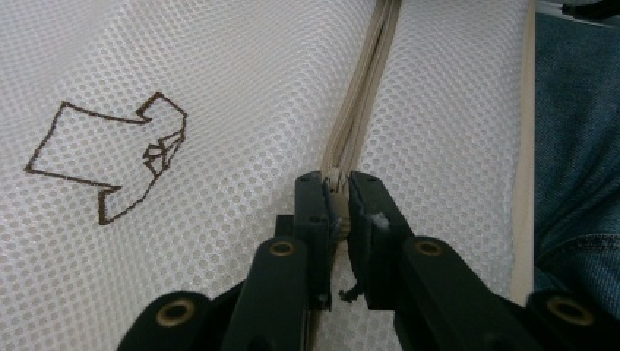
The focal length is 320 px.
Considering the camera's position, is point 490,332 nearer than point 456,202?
Yes

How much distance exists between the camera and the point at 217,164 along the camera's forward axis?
12.5 cm

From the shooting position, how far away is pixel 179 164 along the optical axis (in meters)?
0.13

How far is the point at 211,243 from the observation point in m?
0.11

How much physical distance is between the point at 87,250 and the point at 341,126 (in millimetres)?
108

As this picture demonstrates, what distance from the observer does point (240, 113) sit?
0.470ft

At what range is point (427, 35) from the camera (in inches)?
6.57

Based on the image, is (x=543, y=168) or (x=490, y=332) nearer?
(x=490, y=332)

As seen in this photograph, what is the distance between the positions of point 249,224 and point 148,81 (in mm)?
96

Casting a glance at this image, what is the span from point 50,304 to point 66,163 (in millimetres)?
65

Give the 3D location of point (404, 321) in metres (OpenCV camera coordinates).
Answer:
(0.021, 0.033, 0.070)

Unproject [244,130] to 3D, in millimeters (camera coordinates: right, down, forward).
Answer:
(-27, -19, 135)

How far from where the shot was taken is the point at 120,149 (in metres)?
0.14

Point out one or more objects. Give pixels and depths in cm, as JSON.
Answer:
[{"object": "small beige zipper slider", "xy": [337, 182], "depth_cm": 11.5}]

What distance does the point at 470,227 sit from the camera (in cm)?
11.0

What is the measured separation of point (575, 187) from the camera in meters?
0.21

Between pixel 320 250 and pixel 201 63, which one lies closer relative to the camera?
pixel 320 250

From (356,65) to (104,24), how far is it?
132 mm
